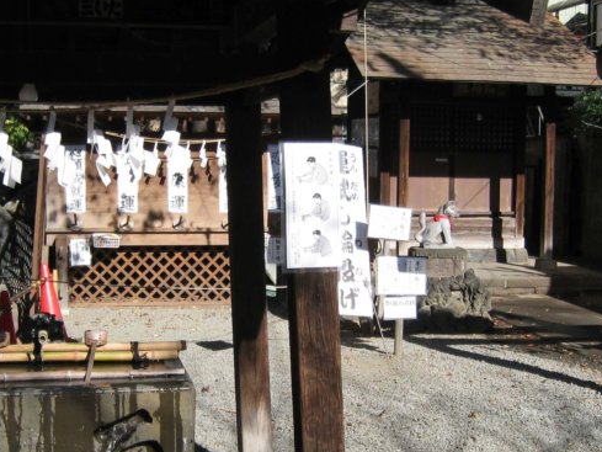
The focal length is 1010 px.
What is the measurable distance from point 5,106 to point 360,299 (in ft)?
14.3

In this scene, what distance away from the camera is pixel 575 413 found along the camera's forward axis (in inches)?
343

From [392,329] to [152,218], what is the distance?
14.3 ft

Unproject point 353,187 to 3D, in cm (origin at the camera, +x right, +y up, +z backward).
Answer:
(29, 21, -553)

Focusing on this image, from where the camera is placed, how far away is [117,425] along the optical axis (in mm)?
5608

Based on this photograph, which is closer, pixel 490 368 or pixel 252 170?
pixel 252 170

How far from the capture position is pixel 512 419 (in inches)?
338

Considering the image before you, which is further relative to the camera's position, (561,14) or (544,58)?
(561,14)

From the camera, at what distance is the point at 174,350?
6.28 m

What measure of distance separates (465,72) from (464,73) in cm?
8

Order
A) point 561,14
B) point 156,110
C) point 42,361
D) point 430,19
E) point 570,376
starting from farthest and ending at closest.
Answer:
point 561,14 → point 430,19 → point 156,110 → point 570,376 → point 42,361

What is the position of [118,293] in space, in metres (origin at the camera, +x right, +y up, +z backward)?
(-2.80, -1.04, -15.52)

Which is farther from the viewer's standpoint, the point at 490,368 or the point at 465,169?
the point at 465,169

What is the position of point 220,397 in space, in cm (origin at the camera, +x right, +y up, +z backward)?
(-76, -163, -956)

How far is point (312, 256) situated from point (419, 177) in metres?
13.8

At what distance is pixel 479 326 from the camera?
13270 mm

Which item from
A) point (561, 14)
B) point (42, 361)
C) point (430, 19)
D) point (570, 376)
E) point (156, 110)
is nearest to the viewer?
point (42, 361)

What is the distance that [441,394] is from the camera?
31.1ft

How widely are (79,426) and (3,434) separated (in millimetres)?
414

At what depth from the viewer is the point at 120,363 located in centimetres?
617

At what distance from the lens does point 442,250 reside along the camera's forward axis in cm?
1569

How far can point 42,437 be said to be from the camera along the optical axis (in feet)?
18.2

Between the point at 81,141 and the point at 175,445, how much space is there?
1077 cm
